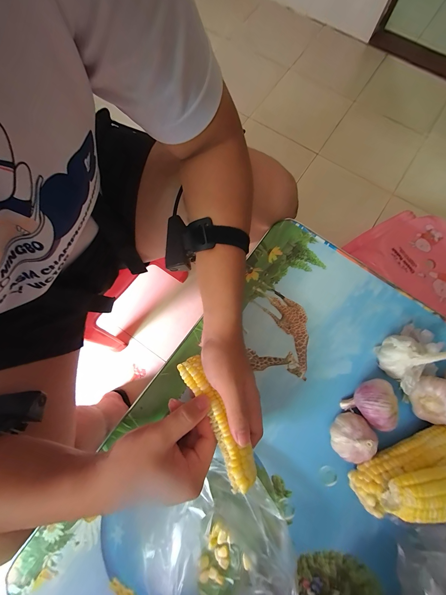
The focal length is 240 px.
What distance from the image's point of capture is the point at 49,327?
14.64 inches

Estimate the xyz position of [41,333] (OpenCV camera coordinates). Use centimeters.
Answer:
(-27.9, 5.5, 36.9)

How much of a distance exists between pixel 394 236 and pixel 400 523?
0.626 m

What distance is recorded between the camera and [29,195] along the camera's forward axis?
0.191 metres

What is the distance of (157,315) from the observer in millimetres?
843

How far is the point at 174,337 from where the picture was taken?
32.43 inches

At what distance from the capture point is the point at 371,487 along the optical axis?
0.255m

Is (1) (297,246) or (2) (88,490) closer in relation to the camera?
(2) (88,490)

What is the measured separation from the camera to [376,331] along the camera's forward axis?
1.090 feet

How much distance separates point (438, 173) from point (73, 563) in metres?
1.588

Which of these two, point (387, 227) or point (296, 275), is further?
point (387, 227)

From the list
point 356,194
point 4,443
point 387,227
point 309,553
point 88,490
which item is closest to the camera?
point 88,490

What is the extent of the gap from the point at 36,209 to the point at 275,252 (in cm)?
28.4

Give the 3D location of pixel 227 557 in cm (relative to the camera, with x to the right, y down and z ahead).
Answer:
(0.5, 29.2, 26.9)

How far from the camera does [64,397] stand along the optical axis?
1.182 feet

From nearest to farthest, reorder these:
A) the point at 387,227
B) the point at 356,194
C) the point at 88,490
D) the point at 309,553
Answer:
the point at 88,490, the point at 309,553, the point at 387,227, the point at 356,194

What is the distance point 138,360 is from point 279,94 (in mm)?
1322

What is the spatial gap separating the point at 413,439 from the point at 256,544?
0.213m

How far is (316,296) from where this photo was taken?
0.344 m

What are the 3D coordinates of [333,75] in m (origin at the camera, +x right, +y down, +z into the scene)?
(0.489, -0.982, 1.060)

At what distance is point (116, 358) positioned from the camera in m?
0.794

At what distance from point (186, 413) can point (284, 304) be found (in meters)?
0.196

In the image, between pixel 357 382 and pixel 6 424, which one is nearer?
pixel 6 424
